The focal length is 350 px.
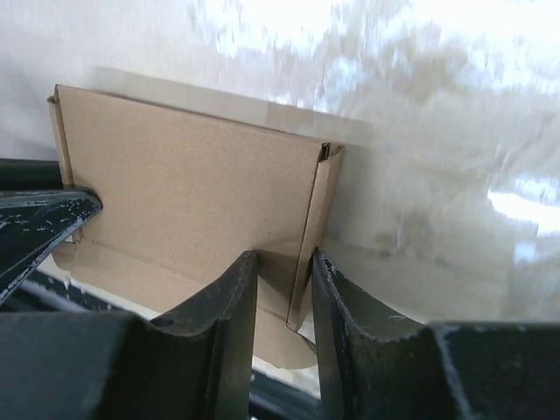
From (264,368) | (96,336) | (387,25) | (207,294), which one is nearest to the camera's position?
(96,336)

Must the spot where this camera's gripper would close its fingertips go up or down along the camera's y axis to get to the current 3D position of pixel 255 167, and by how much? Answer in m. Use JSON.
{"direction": "up", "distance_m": 0.036}

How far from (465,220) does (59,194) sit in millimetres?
175

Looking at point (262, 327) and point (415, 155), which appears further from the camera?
point (262, 327)

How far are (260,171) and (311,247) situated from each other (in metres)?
0.036

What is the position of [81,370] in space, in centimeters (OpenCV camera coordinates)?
(-1.9, 1.4, 3.1)

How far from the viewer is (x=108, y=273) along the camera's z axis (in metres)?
0.185

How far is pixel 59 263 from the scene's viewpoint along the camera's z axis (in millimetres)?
194

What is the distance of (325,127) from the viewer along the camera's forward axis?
141 mm

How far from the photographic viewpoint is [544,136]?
11.6 centimetres

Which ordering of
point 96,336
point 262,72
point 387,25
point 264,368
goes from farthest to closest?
point 264,368 > point 262,72 > point 387,25 > point 96,336

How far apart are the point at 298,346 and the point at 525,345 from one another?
0.136 m

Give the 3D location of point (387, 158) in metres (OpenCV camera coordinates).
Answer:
(0.040, -0.023, 0.137)

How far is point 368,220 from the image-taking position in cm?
14.9

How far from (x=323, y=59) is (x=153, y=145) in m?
0.078

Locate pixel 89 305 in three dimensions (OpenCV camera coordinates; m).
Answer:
(-0.147, 0.067, 0.254)

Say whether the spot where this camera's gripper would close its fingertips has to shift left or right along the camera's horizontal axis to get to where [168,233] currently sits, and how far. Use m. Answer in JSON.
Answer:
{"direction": "left", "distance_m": 0.054}

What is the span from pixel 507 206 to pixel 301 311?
0.092m

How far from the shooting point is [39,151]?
0.208 m

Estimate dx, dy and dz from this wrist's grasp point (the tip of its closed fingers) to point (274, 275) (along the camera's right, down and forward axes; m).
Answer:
(-0.004, 0.008, -0.002)

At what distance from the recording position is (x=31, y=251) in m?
0.157

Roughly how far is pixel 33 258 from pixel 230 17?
5.51 inches

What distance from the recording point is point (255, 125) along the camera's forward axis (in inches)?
5.97

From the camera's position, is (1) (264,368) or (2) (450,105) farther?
(1) (264,368)

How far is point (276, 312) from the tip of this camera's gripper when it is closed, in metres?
0.027

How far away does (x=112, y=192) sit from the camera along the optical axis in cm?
16.4
